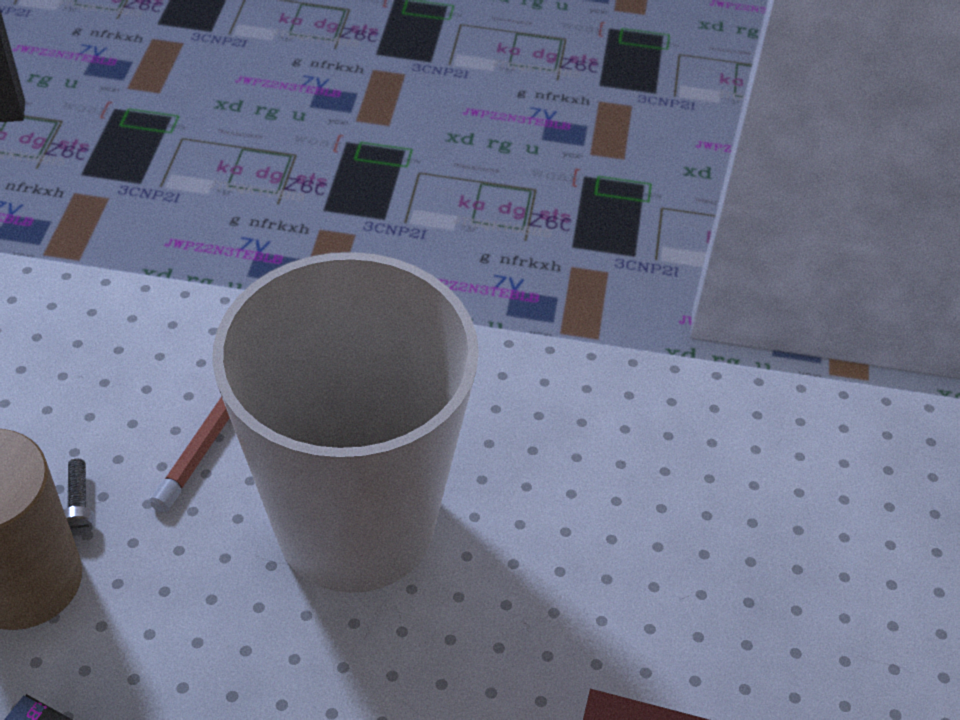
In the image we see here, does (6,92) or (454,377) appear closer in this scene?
(6,92)

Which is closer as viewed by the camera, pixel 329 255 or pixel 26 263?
pixel 329 255

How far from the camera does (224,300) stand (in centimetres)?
52.8

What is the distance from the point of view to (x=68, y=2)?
213.1cm

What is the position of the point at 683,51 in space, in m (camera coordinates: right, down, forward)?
(0.311, -0.472, 2.119)

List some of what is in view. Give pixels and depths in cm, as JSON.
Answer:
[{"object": "cup", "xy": [346, 388], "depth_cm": 45.5}]

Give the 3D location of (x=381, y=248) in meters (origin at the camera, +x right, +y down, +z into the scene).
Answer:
(-0.130, -0.147, 1.830)

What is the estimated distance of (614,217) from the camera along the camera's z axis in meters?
1.885

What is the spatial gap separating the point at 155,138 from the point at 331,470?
1657 millimetres

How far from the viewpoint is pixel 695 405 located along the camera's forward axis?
0.505 metres

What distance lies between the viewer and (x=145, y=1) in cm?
214.0

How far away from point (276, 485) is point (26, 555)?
79 mm

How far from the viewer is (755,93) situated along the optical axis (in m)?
1.443

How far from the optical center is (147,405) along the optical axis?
495 mm

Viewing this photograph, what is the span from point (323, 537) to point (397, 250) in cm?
142.7

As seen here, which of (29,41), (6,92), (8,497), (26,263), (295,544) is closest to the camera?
(6,92)

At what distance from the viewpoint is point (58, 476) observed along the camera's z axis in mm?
474

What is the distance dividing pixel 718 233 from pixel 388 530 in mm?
1241
